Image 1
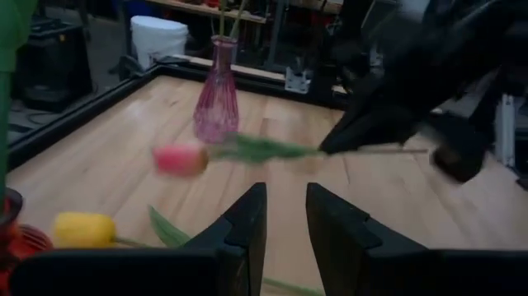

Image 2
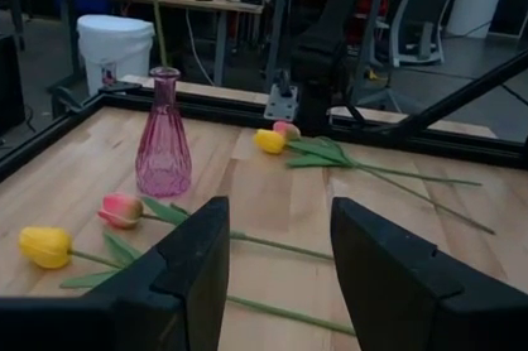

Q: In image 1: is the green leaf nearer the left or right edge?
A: left
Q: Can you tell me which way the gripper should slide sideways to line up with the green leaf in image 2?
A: left
